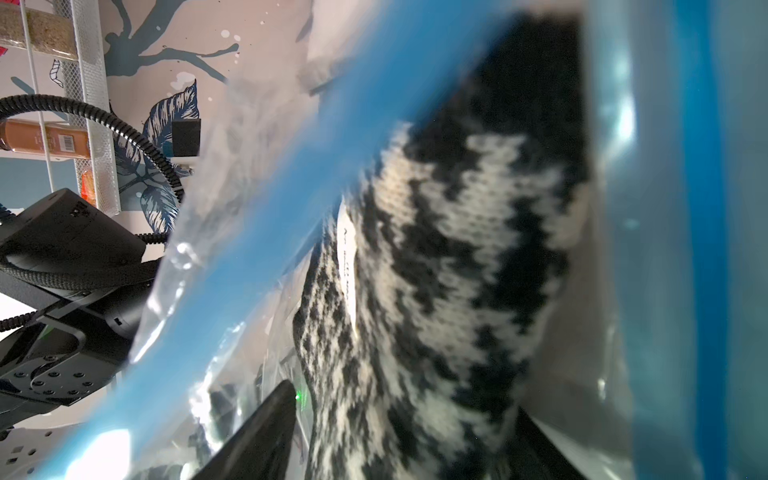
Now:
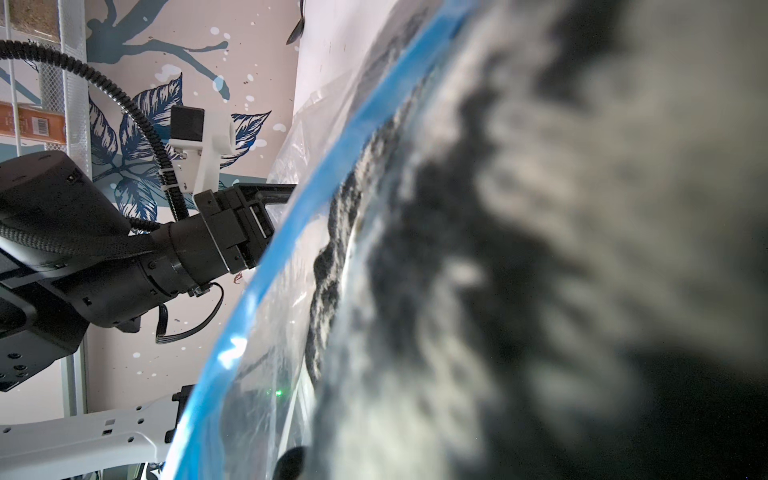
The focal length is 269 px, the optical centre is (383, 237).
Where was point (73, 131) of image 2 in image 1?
[96, 145]
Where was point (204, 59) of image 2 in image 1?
[216, 64]
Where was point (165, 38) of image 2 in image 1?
[178, 45]
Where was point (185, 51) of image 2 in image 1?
[198, 57]
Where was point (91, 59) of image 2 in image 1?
[110, 73]
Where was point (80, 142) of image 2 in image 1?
[105, 155]
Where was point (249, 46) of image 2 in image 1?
[259, 46]
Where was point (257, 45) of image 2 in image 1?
[267, 45]
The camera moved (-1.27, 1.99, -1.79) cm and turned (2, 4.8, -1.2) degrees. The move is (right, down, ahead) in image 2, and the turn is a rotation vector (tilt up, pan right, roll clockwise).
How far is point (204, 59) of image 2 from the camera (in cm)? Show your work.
Same point in image 1: (216, 64)
Lens distortion: small, but non-square pixels can throw off triangulation
Estimated depth: about 52.0 cm
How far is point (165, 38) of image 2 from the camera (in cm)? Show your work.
Same point in image 1: (178, 45)
Lens distortion: small, but non-square pixels can throw off triangulation
Estimated depth: about 48.8 cm
